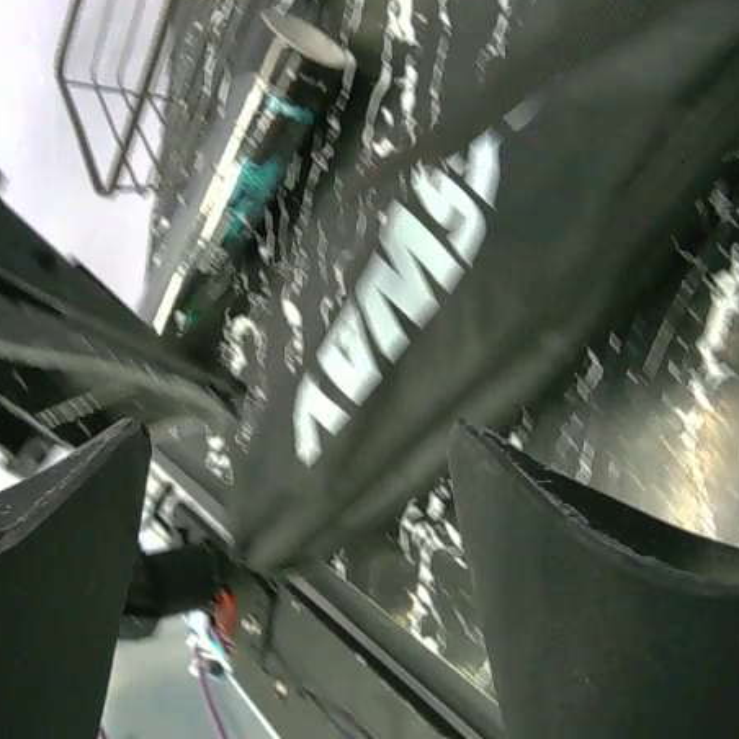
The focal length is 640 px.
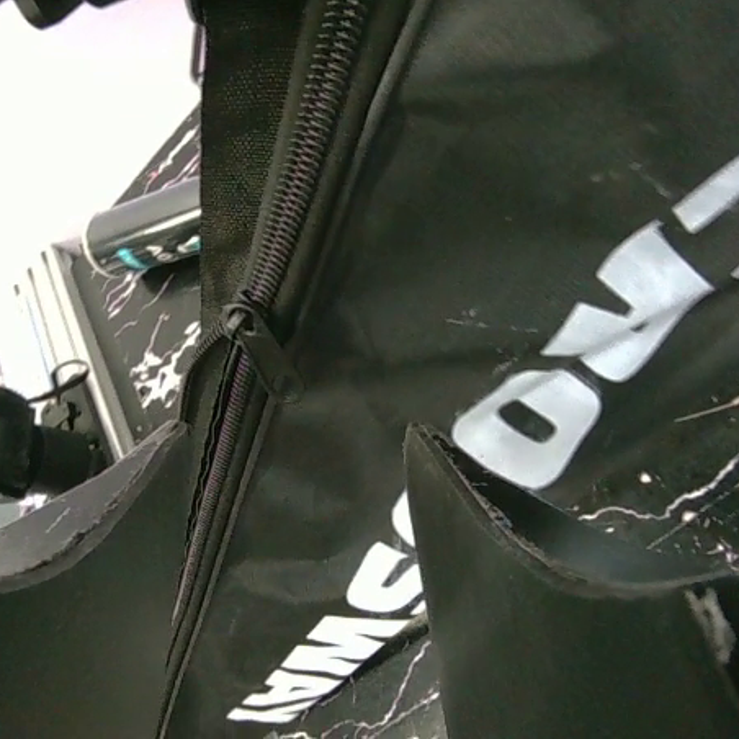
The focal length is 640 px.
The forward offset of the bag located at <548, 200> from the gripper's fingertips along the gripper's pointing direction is 38 mm.
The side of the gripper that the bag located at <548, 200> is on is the right.
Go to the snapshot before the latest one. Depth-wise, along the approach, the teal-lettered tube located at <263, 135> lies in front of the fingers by 347 mm.
